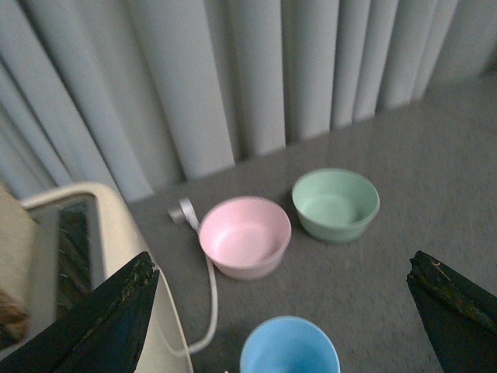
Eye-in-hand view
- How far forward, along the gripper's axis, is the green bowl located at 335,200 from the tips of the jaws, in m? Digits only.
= 0.336
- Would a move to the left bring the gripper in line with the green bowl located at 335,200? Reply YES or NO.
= NO
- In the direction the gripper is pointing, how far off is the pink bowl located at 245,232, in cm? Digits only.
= 28.2
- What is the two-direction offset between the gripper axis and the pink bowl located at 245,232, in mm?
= left 12 / down 208
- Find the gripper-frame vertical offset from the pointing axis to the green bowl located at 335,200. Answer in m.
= down 0.186
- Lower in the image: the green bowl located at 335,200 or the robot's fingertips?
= the robot's fingertips
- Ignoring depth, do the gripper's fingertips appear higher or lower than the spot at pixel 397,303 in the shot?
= higher
